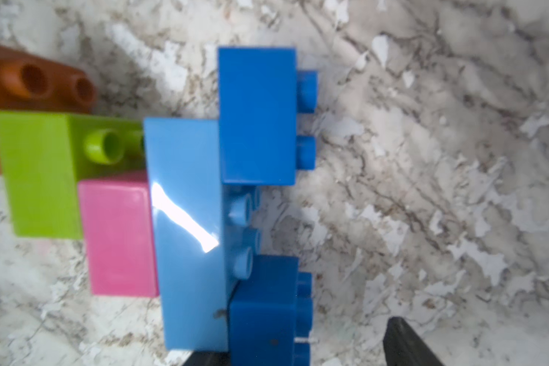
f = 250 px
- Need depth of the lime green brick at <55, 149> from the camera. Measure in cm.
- 6.5 centimeters
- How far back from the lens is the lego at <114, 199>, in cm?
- 6.6 centimeters
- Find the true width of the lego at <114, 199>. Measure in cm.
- 1.9 centimeters
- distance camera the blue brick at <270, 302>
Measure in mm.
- 74 millimeters
